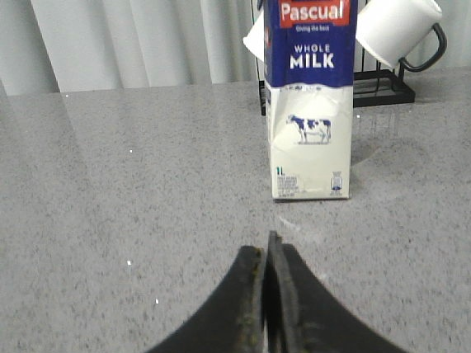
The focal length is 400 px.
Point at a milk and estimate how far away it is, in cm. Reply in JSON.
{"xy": [308, 35], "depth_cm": 31.7}
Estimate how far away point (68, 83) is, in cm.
76.5
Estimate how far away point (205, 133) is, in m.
0.56
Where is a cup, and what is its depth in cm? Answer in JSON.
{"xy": [393, 26], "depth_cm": 51.0}
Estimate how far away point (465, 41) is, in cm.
73.6
